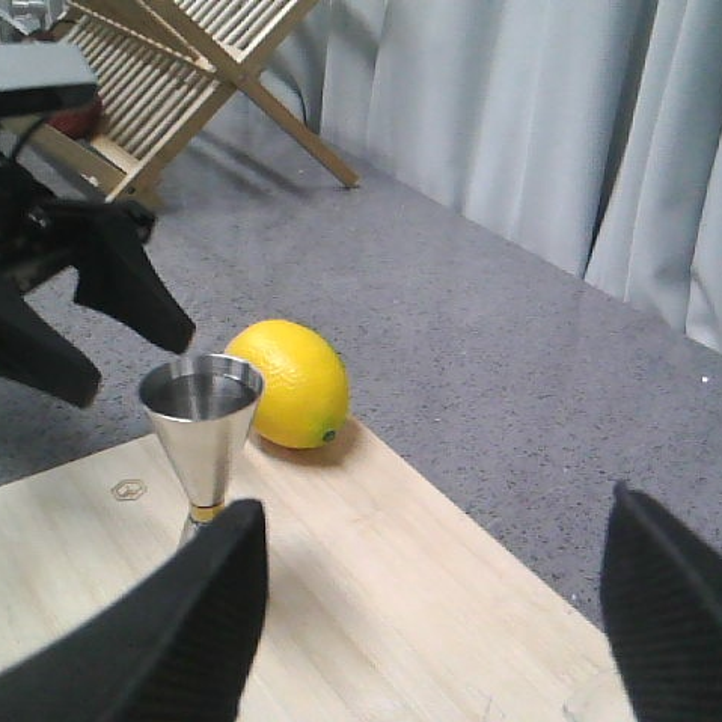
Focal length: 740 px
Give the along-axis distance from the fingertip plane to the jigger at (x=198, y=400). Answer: Still 176 millimeters.
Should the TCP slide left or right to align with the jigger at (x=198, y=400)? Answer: It's left for the jigger at (x=198, y=400).
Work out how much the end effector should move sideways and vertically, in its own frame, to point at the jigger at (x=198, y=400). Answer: Go 99 millimeters left and 55 millimeters down.
